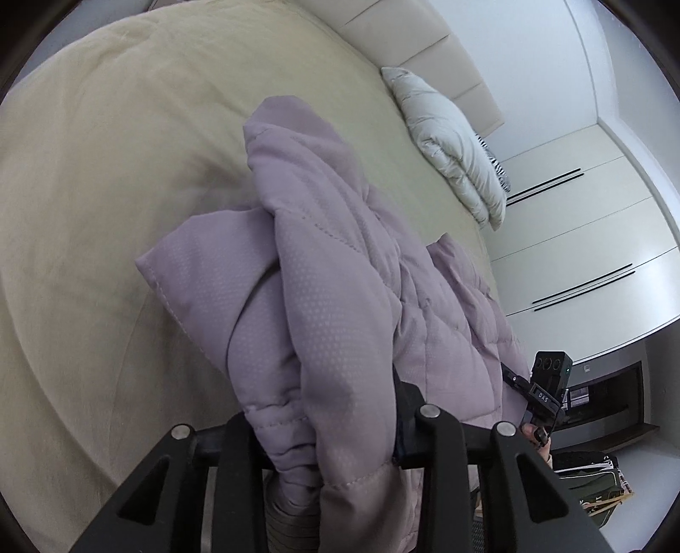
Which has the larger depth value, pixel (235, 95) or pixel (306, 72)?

Pixel (306, 72).

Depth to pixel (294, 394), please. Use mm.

About 83 mm.

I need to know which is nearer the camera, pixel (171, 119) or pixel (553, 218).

Pixel (171, 119).

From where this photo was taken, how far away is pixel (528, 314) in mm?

About 1552 mm.

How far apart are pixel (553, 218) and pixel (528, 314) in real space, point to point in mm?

About 797 mm.

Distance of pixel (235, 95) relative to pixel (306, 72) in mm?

About 327 mm.

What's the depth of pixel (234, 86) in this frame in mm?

About 263 mm.

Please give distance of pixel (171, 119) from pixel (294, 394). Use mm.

About 267 mm.

